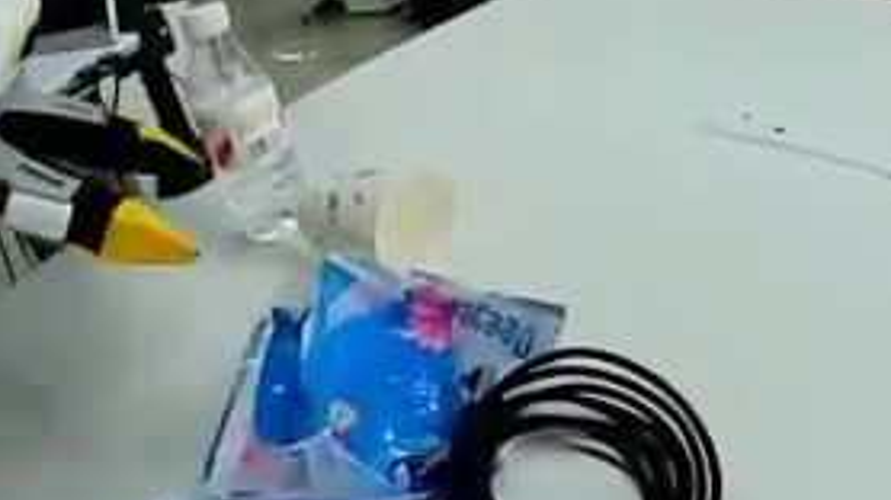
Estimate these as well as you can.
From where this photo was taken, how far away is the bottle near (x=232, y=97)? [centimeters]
42.6 centimeters
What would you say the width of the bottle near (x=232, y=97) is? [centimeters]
5.7 centimeters
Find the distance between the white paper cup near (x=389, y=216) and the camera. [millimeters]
388 millimeters
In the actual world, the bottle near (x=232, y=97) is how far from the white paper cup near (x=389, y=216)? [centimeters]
14.1 centimeters
